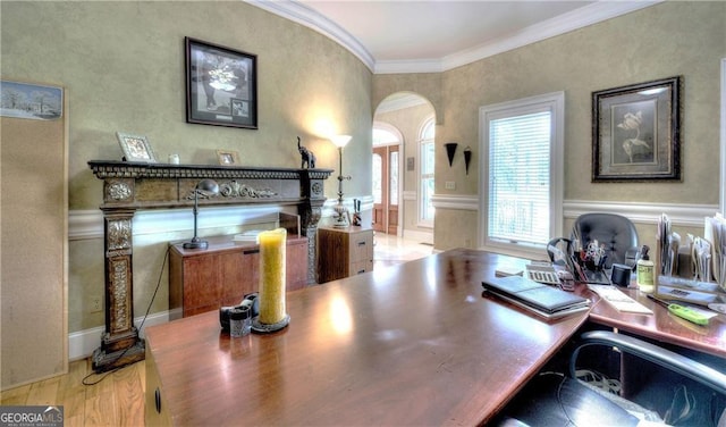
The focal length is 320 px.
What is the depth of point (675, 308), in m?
1.081
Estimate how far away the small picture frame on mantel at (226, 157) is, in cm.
275.9
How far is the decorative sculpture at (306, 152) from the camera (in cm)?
314.0
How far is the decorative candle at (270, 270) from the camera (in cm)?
96.6
